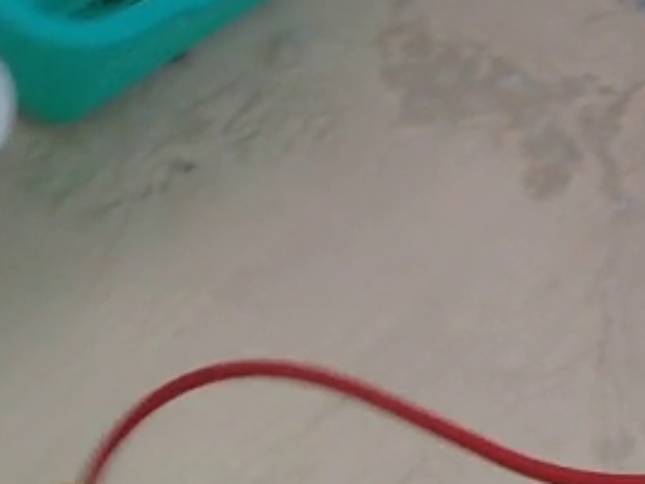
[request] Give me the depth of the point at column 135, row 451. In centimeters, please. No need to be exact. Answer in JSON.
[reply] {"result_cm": 40}
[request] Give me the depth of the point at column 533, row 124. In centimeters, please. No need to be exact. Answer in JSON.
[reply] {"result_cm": 56}
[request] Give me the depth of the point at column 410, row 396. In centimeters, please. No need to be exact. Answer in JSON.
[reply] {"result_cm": 44}
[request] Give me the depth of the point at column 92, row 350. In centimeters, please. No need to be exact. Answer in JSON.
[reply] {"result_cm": 41}
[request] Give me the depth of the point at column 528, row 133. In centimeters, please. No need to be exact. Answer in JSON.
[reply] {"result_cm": 56}
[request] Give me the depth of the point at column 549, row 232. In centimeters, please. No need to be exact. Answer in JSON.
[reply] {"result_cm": 52}
